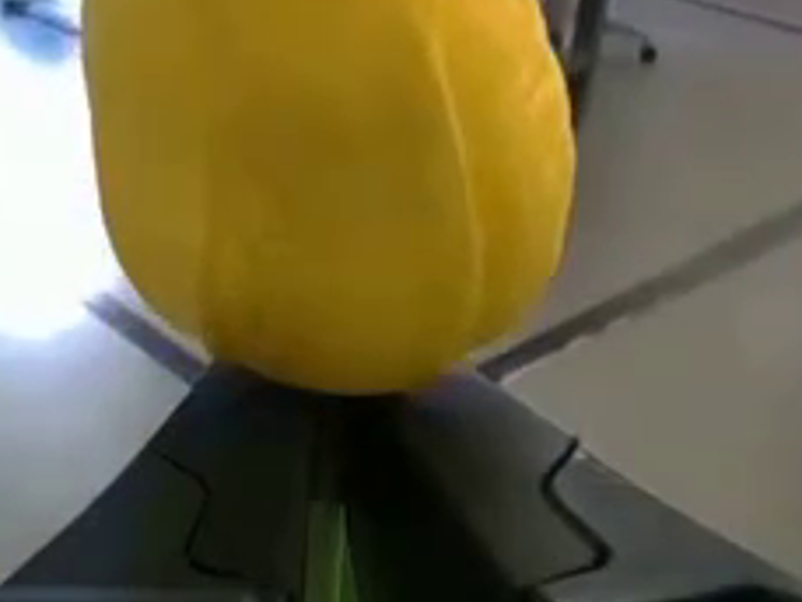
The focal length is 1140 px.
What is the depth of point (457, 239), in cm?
8.5
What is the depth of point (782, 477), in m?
2.097
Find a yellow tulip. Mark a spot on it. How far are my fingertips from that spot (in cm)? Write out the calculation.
Where the fingertips would meet: at (349, 359), depth ≈ 10.9 cm
Yellow tulip: at (323, 71), depth ≈ 8.2 cm
Forward = object depth − fingertip depth = 8.2 − 10.9 = -2.7 cm
Right of the fingertips ≈ -0.4 cm
Down from the fingertips ≈ -2.5 cm
Total distance = √(forward² + right² + down²) = √((-2.7)² + (-0.4)² + (-2.5)²) = 3.7 cm
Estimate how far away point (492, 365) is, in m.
2.408
